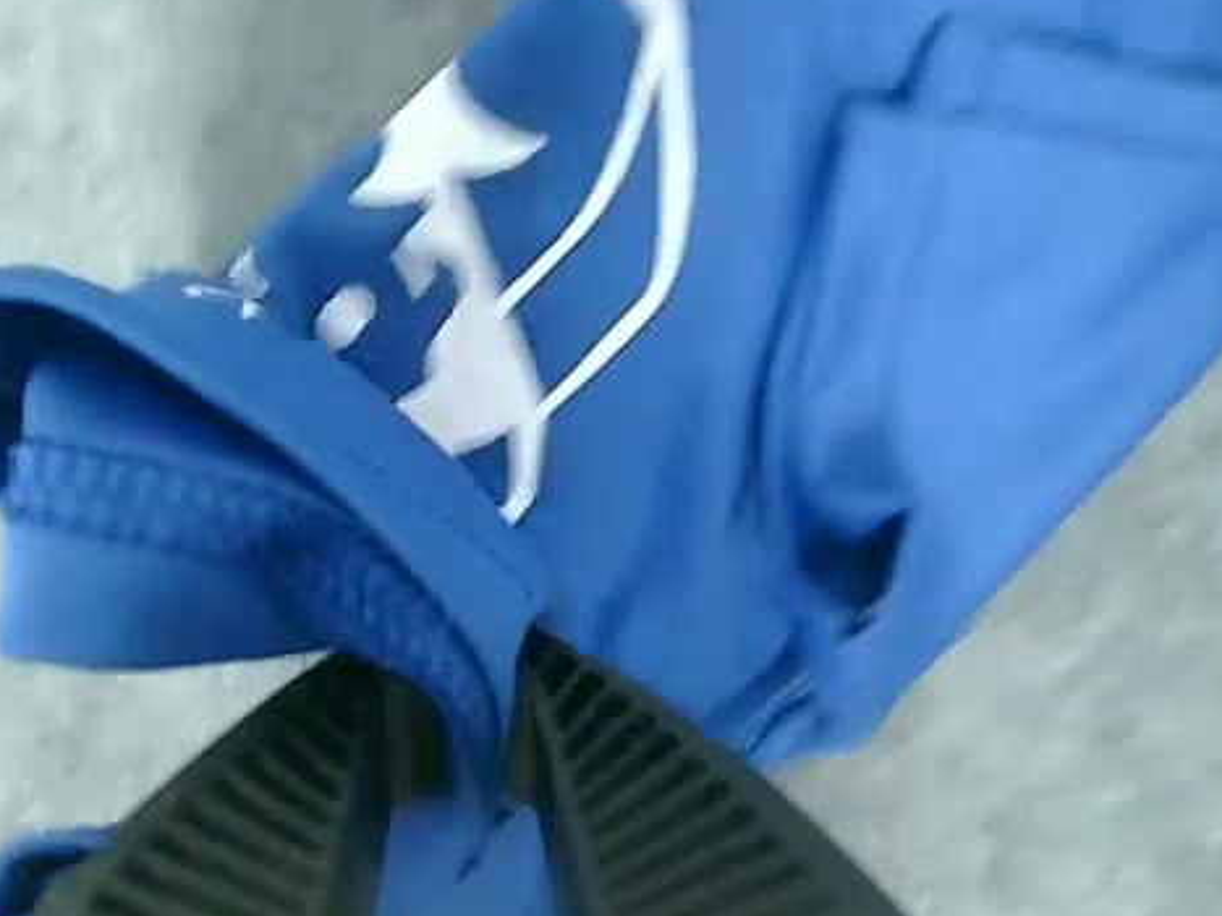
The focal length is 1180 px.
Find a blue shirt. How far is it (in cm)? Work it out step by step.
Location: (959, 265)
Edges: (497, 23), (894, 704)
Span in pixels = √((894 - 497)² + (704 - 23)²) = 788 px
True span ≈ 14.8 cm
Distance from the camera = focal length · true span / span in pixels = 1180 · 14.8 / 788 = 22.2 cm
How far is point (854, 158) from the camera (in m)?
0.213
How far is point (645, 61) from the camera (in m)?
0.216
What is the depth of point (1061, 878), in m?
0.238
